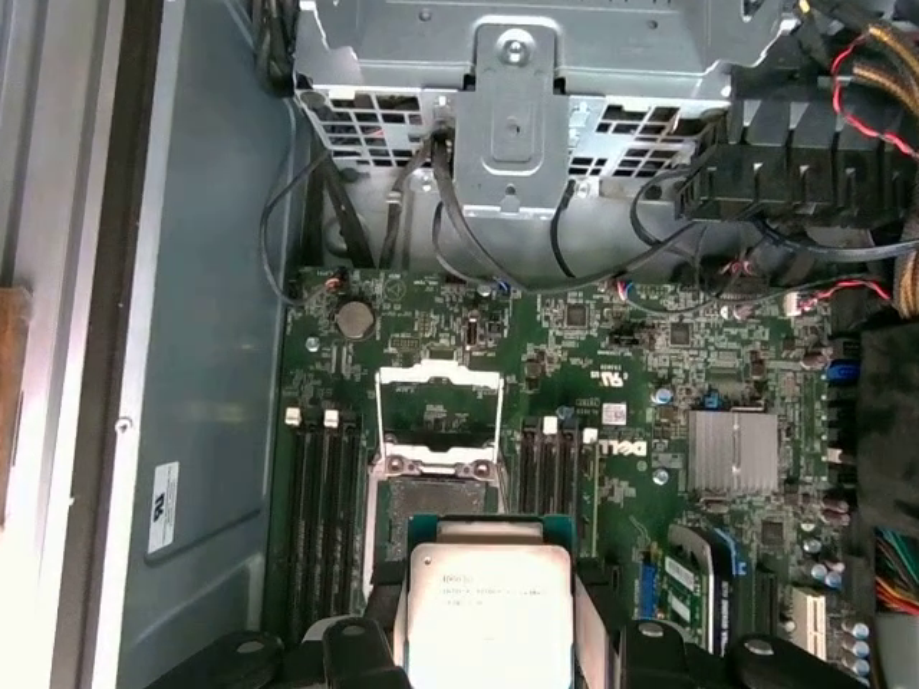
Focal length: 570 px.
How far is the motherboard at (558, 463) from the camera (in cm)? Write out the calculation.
True size ≈ 30.1 cm
Edge pixels: (276, 452), (825, 475)
Size in pixels = √((825 − 276)² + (475 − 452)²) = 549 px
Depth = focal length × true size ÷ size in pixels = 570 × 30.1 ÷ 549 = 31.3 cm
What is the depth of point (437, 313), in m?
0.321
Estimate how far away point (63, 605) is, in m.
0.162
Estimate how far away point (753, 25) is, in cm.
20.7
